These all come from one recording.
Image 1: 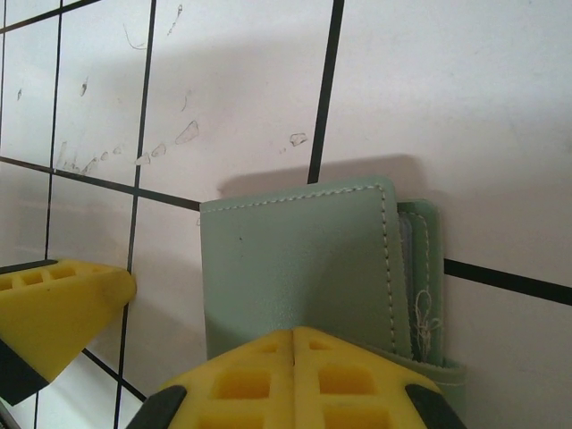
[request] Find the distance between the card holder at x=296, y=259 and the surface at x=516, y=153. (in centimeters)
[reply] 6.1
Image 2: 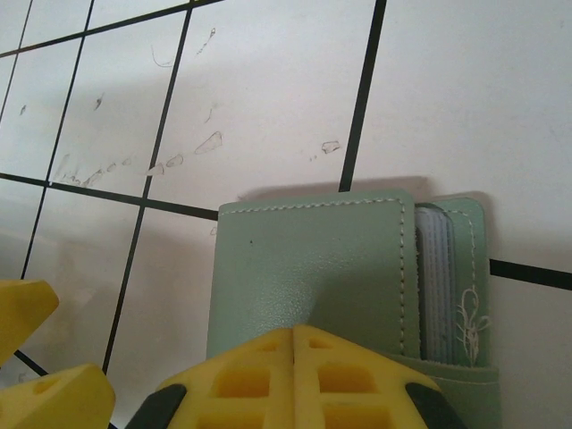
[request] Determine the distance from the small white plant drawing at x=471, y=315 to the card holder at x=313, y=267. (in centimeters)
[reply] 4.2
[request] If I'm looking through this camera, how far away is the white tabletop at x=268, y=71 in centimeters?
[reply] 14.0
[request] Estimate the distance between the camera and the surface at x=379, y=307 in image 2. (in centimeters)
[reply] 8.9
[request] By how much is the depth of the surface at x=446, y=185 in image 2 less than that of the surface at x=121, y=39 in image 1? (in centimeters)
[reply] 8.0
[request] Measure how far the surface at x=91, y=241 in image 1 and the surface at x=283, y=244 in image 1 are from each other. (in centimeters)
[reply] 14.7
